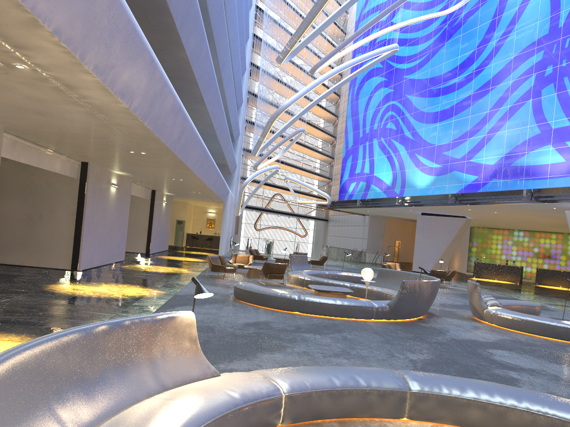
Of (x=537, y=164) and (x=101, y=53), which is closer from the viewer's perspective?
(x=101, y=53)

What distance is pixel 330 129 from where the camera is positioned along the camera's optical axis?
196 ft

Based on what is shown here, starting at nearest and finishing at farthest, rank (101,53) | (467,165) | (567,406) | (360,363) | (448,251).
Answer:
1. (567,406)
2. (101,53)
3. (360,363)
4. (467,165)
5. (448,251)

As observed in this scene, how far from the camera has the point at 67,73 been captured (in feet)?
19.3

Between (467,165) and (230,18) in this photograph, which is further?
(467,165)

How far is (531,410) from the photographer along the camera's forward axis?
4.66 metres

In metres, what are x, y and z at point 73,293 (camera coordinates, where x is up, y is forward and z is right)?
(-1.42, 11.14, -4.77)

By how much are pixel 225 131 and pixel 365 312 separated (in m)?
15.5

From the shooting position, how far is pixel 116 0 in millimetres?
5360

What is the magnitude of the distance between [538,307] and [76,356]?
47.8 ft

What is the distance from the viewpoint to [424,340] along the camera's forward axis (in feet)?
31.0

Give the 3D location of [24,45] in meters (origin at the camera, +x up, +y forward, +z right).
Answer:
(1.89, 5.02, -2.66)

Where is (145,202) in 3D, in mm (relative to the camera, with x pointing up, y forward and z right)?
(1505, 26266, -7453)

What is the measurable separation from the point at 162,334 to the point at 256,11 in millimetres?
46014

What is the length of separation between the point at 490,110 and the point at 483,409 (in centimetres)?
2473

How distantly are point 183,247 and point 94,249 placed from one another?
797 inches

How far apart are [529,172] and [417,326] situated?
52.6 feet

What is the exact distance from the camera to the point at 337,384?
4.81 m

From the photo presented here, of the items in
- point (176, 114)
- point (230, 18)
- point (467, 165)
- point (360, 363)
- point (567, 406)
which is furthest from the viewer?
point (467, 165)

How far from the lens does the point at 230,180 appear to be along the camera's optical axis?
39.0m

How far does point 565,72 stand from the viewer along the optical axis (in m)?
22.2

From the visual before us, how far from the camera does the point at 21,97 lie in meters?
7.37

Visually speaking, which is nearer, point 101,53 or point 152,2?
point 101,53
